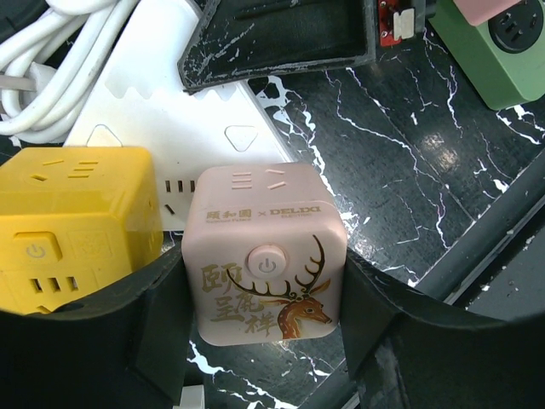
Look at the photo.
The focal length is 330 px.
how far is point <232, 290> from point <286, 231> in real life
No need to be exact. About 29 mm, straight-line.
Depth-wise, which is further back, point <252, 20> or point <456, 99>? Point <456, 99> sits farther back.
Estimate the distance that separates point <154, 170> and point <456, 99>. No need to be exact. My estimate is 208 mm.
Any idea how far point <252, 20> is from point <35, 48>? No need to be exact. My estimate is 120 mm.
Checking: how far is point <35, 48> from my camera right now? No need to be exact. Approximately 165 mm.
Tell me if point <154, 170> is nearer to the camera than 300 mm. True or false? true
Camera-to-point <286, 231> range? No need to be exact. Estimated at 108 mm.
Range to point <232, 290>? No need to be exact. The depth is 116 mm.
